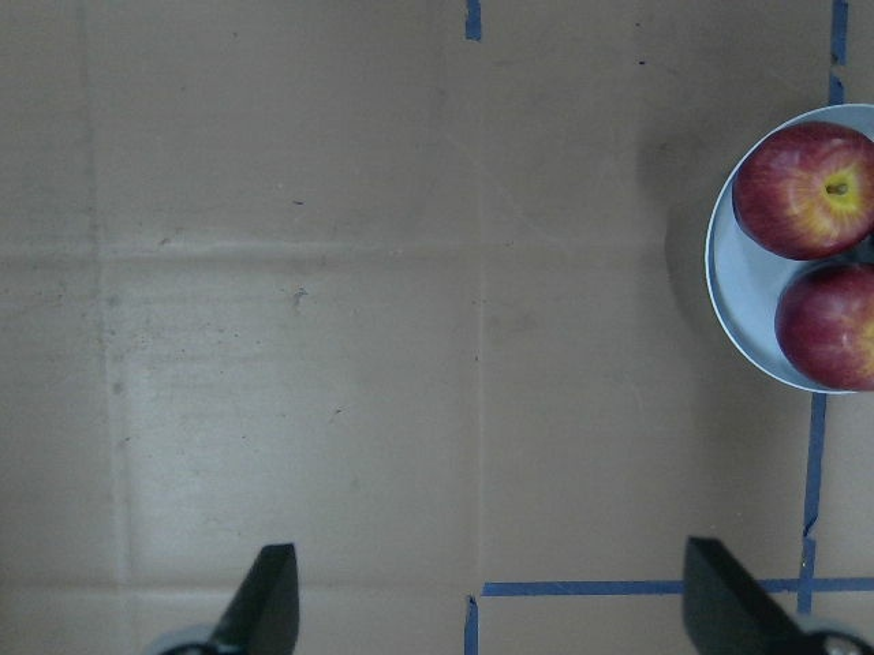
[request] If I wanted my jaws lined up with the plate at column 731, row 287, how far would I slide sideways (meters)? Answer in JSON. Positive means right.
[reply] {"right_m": 0.176}
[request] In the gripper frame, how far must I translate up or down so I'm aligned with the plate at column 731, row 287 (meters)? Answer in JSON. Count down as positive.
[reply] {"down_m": -0.059}
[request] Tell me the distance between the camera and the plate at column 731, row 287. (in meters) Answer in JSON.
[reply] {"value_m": 0.414}
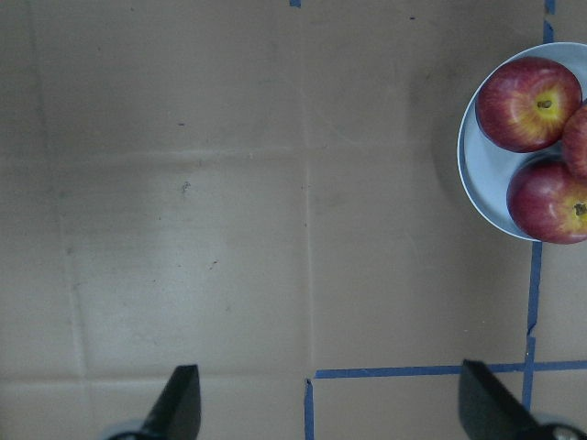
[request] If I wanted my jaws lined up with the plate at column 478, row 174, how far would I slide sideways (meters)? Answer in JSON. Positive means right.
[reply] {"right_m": 0.162}
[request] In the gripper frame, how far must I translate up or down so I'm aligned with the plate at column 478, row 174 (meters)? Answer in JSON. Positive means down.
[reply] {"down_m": -0.076}
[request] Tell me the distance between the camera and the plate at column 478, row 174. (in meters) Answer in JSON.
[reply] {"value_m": 0.411}
